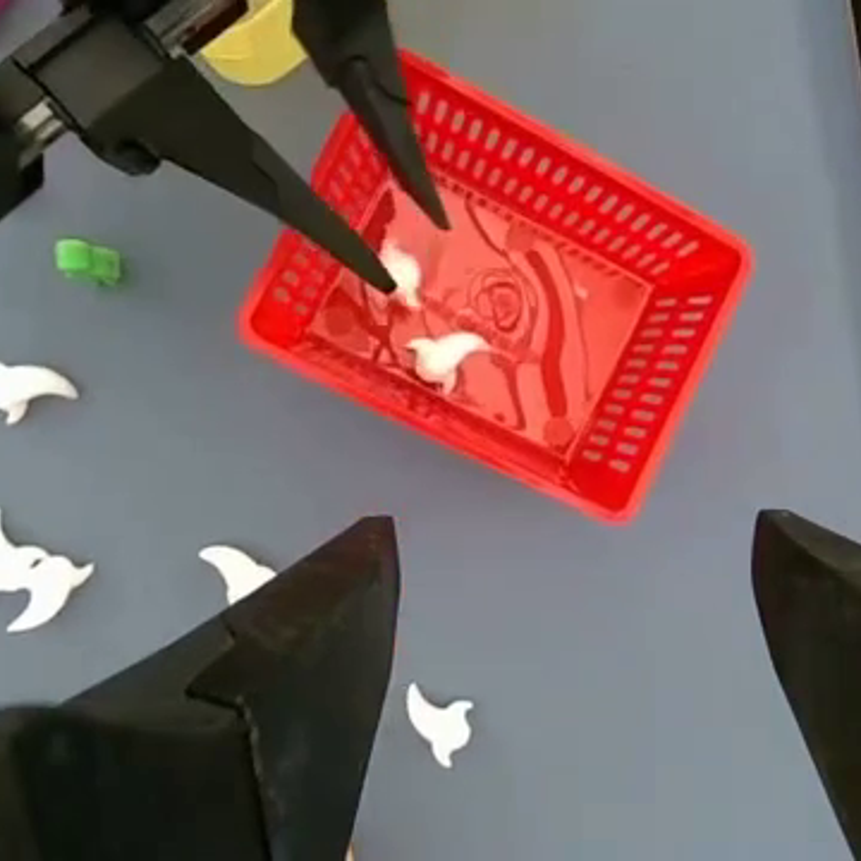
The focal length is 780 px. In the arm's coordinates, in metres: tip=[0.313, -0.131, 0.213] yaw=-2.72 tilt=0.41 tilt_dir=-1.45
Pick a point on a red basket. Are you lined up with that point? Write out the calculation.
Red basket: at (503, 302)
Spot straight below the gripper: (458, 492)
Offset right in the image ≈ 0.018 m
Offset up in the image ≈ 0.079 m
Image right, in the arm's axes = (cos(yaw), sin(yaw)) = (cos(-2.72), sin(-2.72)) = (-0.912, -0.409)
Image up, in the arm's axes = (-sin(yaw), cos(yaw)) = (0.409, -0.912)
Move = offset right · image right + offset up · image up = 0.018 · (-0.912, -0.409) + 0.079 · (0.409, -0.912) = (0.016, -0.079) m
Target = tip + move = (0.313, -0.131) + (0.016, -0.079) = (0.329, -0.210) m
Distance to move = √(0.016² + (-0.079)²) = 0.081 m
Lined up (within 0.02 m)? 0.081 ≥ 0.02, so no
